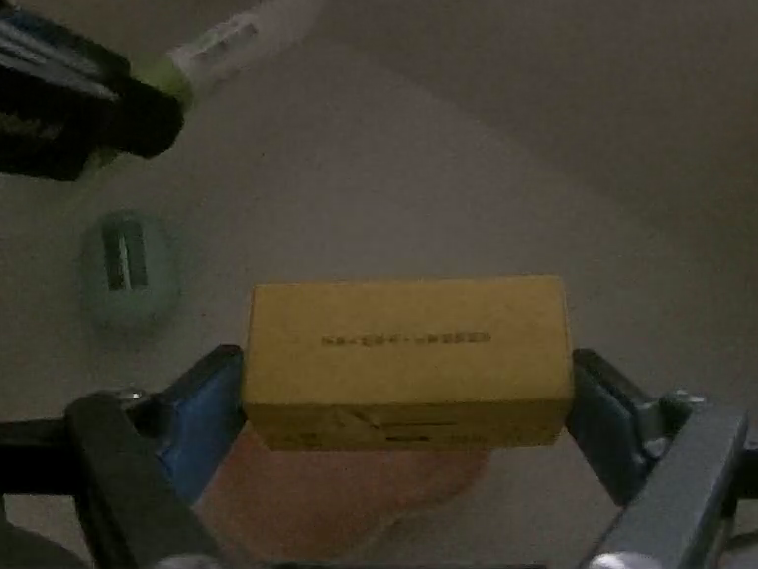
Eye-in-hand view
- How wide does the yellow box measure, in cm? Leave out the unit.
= 3.4
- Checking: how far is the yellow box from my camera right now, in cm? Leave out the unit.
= 13.4
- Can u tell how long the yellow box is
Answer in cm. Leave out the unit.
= 6.2
